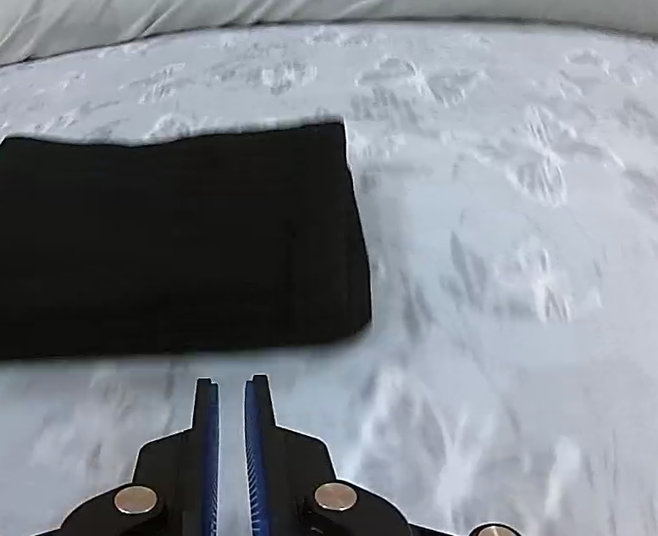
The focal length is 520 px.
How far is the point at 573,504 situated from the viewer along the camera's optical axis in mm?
209

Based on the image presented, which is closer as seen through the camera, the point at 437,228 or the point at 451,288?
the point at 451,288

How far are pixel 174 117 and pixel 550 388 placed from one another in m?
0.441

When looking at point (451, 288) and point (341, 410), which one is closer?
point (341, 410)

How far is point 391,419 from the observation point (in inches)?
9.89

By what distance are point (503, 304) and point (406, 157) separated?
176 millimetres

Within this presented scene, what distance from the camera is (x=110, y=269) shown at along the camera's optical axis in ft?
0.881

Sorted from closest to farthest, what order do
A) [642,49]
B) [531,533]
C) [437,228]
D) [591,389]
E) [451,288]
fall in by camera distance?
[531,533], [591,389], [451,288], [437,228], [642,49]

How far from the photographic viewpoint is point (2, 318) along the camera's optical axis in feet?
0.825

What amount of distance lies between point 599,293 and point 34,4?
0.977 meters

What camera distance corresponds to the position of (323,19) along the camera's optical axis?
759mm

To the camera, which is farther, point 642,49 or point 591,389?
point 642,49

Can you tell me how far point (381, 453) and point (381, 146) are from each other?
0.287 m

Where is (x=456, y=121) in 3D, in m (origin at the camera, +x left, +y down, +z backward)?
(-0.126, -0.138, -0.484)

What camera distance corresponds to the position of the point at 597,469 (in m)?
0.221

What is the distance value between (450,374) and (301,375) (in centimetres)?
7.9

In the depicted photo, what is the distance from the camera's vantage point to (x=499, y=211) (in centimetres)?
37.4

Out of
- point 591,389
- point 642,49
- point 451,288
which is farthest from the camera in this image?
point 642,49

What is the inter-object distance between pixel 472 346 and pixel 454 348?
0.036ft

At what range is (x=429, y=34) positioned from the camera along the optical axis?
2.302 ft

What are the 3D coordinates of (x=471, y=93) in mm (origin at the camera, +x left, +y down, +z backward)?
(-158, -184, -532)

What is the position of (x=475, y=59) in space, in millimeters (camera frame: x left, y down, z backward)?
(-195, -260, -618)

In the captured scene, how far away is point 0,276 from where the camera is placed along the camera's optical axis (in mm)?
269
